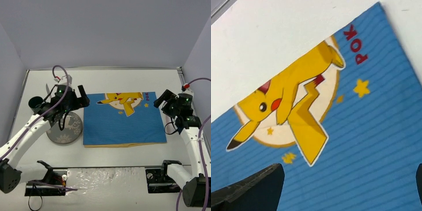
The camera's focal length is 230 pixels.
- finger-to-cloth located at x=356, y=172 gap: 19.0 centimeters
